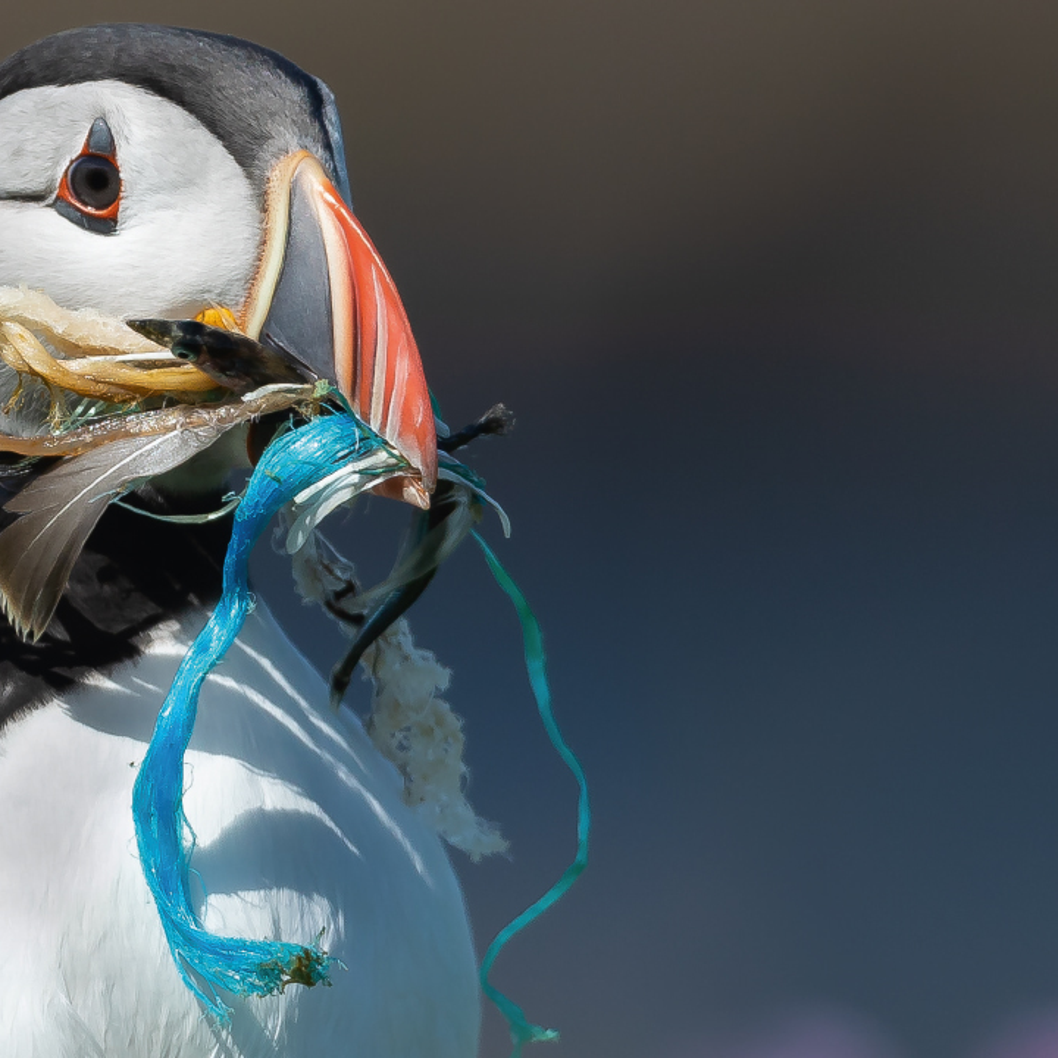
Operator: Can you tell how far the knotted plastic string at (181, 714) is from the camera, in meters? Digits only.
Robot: 0.284
